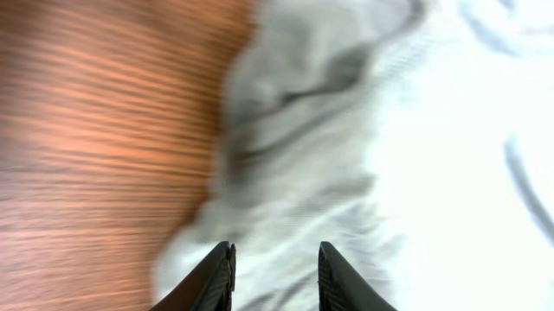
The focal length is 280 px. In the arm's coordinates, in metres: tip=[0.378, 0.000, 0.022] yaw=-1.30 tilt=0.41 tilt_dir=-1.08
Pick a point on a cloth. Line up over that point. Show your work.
Cloth: at (383, 96)
Going straight down, the gripper lands at: (244, 205)
Error right in the image ≈ 0.072 m
Error up in the image ≈ 0.044 m
Image right, in the arm's axes = (cos(yaw), sin(yaw)) = (cos(-1.30), sin(-1.30)) = (0.267, -0.964)
Image up, in the arm's axes = (-sin(yaw), cos(yaw)) = (0.964, 0.267)
Move = error right · image right + error up · image up = 0.072 · (0.267, -0.964) + 0.044 · (0.964, 0.267) = (0.062, -0.058) m
Goal = tip + move = (0.378, 0.000) + (0.062, -0.058) = (0.440, -0.058) m
Length of the move = √(0.062² + (-0.058)²) = 0.085 m
Lined up before the move (within 0.02 m)? 0.085 ≥ 0.02, so no
